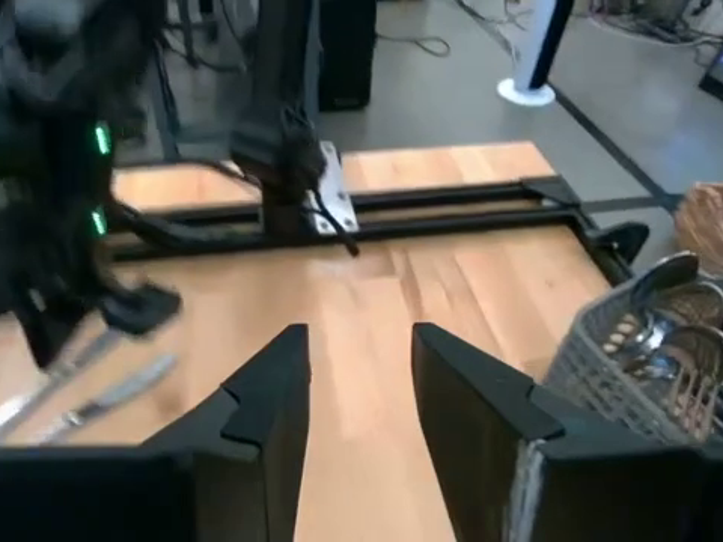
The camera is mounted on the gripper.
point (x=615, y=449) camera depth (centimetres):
6.0
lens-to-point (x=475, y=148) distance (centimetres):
77.4
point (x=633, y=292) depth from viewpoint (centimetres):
38.3
